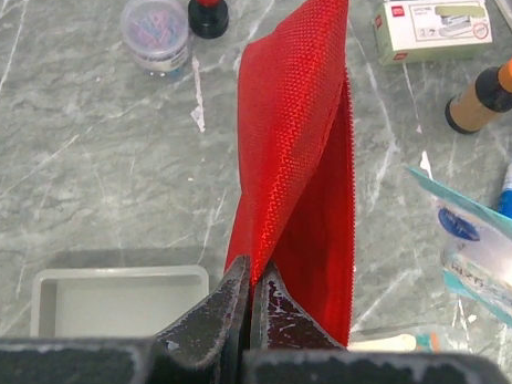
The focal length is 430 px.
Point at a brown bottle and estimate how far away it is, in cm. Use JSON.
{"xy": [495, 91], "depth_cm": 39.1}
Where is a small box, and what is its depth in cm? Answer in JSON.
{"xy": [422, 30], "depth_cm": 43.9}
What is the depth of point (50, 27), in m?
0.43
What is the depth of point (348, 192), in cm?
15.3
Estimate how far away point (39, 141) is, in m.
0.41
